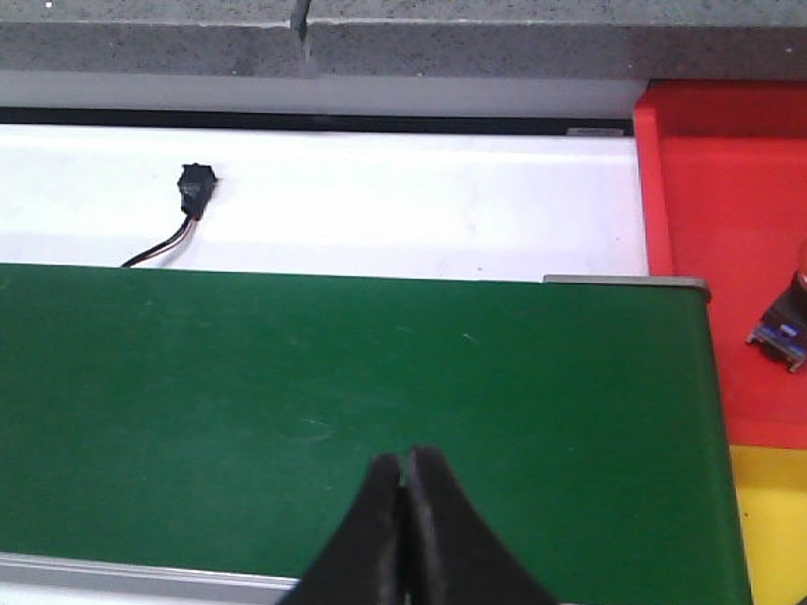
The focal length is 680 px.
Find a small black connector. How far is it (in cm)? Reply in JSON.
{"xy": [198, 180], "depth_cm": 46.8}
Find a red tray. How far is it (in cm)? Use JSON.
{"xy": [743, 161], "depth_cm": 45.5}
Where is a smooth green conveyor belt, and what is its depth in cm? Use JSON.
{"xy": [158, 417], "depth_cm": 31.7}
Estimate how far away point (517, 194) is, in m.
0.457
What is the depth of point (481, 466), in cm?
29.3
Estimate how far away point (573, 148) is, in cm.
47.4
